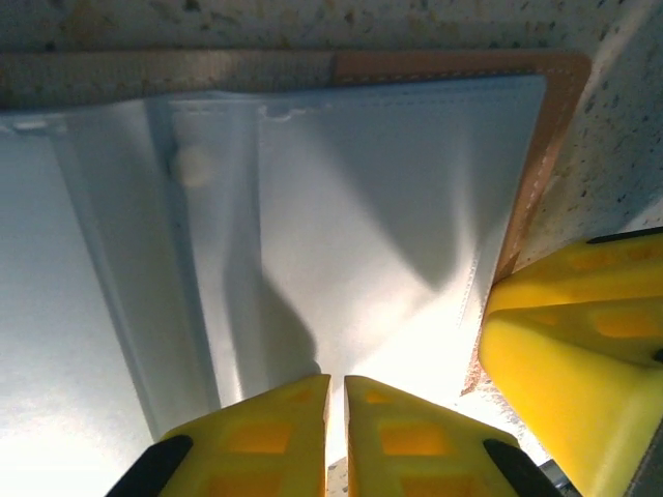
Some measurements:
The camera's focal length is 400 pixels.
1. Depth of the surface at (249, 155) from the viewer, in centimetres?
~6.3 cm
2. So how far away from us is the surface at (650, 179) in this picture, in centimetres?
~13.0 cm
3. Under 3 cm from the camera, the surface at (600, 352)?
No
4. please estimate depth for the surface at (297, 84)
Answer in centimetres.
~6.5 cm
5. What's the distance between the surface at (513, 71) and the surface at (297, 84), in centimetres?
~4.4 cm
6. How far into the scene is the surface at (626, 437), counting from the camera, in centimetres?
~7.0 cm
